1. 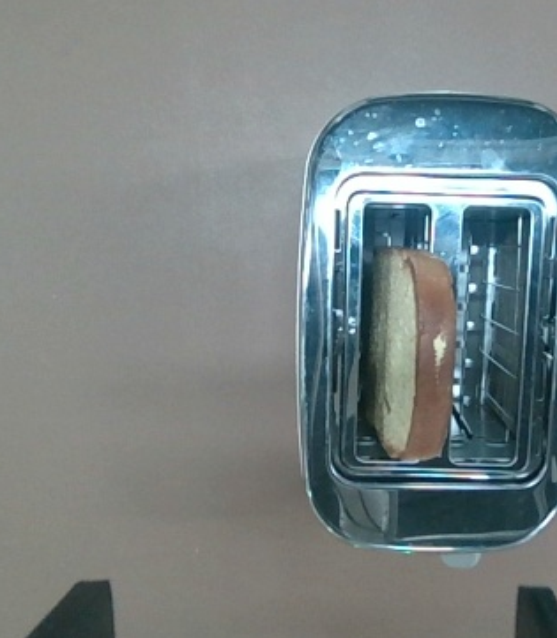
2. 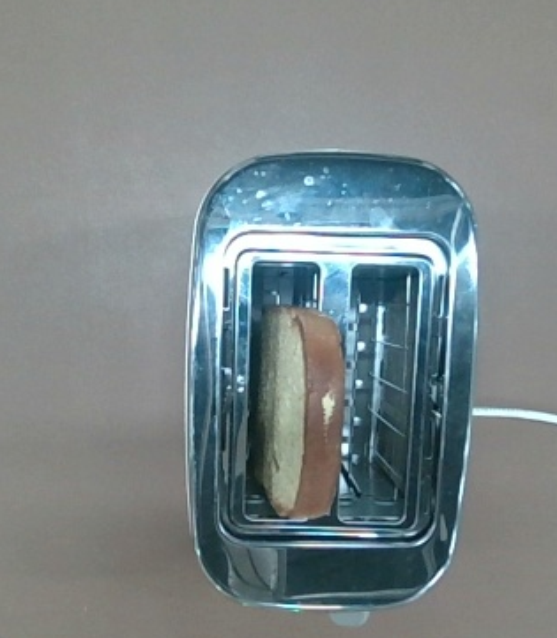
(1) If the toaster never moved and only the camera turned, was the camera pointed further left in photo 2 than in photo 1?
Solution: no
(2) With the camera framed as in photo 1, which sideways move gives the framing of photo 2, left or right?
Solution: right
